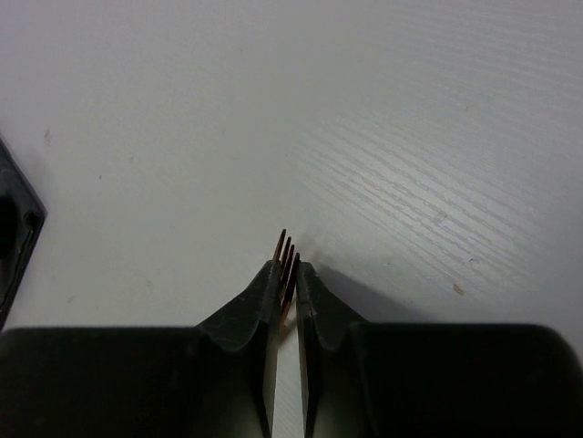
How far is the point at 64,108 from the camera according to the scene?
30.6 cm

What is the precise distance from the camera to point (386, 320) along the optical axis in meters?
0.13

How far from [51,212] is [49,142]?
0.07 m

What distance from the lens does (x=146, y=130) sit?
23.5 centimetres

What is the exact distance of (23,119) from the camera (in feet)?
1.17

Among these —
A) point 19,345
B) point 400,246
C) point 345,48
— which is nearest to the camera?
point 19,345

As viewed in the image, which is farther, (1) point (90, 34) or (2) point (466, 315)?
(1) point (90, 34)

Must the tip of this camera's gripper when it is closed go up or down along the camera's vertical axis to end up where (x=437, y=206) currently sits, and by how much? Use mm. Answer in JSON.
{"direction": "up", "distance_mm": 25}

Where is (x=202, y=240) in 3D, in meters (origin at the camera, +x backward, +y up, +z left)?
(-0.194, -0.012, 0.046)

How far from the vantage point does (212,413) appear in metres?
0.05

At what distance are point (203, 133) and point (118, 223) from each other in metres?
0.09

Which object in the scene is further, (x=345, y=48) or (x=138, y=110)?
(x=138, y=110)

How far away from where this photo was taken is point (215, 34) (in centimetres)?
20.7

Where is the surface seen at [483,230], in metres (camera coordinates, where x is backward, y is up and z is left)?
(-0.120, -0.004, -0.066)

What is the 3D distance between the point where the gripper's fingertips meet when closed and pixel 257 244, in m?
0.03

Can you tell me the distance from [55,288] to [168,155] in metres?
0.16

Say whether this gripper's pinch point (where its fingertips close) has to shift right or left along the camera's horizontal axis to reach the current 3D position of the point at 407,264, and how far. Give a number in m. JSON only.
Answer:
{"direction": "right", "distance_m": 0.044}

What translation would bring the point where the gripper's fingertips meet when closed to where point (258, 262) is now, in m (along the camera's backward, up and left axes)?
(-0.022, 0.000, 0.014)

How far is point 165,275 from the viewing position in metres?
0.21

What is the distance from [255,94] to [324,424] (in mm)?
156

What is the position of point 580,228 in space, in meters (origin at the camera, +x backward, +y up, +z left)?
(-0.106, -0.003, -0.087)

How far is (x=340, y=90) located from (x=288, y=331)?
10.6 centimetres

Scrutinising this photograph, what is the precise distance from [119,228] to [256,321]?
19.0cm

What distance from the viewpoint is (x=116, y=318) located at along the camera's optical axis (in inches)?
9.10

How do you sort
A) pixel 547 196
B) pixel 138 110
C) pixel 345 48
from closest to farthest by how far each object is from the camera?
pixel 547 196 < pixel 345 48 < pixel 138 110

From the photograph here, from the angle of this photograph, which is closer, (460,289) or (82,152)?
(460,289)

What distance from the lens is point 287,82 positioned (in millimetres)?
173
